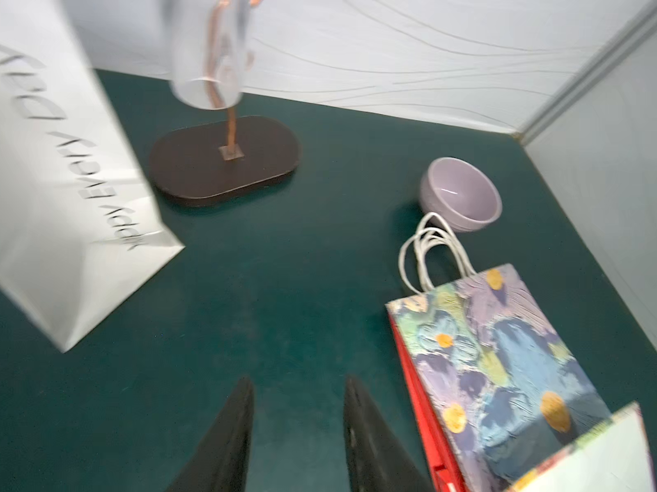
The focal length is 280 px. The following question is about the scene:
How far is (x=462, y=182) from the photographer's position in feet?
1.518

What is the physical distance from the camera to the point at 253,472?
0.245 metres

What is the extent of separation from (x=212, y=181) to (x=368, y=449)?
0.345 meters

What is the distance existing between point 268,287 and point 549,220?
1.791 feet

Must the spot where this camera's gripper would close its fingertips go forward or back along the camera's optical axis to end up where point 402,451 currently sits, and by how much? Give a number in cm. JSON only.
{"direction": "back", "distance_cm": 2.8}

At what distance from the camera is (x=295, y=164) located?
1.328ft

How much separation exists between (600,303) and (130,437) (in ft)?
2.185

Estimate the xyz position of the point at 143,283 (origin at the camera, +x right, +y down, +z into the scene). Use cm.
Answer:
(-20.0, 3.8, 28.0)

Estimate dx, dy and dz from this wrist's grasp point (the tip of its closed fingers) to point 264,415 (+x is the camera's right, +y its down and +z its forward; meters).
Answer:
(-0.052, 0.106, 0.170)

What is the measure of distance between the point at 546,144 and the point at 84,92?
84.0 cm

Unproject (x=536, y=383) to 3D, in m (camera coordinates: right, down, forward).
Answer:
(0.232, 0.144, 0.344)

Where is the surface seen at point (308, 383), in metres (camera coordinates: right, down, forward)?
(-0.022, 0.134, 0.293)

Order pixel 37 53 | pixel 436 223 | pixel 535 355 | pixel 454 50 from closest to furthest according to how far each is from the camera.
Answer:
pixel 37 53, pixel 535 355, pixel 436 223, pixel 454 50

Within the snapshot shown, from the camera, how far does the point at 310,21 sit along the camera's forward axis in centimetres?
40.9

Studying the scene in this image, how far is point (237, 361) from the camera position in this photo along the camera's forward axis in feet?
0.915

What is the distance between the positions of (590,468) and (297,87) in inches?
23.57

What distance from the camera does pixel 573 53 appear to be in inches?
22.17

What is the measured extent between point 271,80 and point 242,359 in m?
0.423

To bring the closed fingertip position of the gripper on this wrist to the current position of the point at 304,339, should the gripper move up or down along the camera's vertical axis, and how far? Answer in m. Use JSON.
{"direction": "down", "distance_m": 0.050}

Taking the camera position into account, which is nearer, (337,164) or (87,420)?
(87,420)

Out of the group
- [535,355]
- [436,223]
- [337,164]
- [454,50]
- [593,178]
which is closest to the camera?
[535,355]

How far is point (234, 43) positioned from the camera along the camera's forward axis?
8.08 inches

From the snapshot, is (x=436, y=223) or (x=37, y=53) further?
(x=436, y=223)

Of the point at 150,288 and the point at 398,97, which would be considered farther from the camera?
the point at 398,97

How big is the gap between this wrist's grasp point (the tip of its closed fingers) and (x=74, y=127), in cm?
18.8

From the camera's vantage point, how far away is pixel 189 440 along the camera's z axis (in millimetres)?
238

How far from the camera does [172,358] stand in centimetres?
26.0
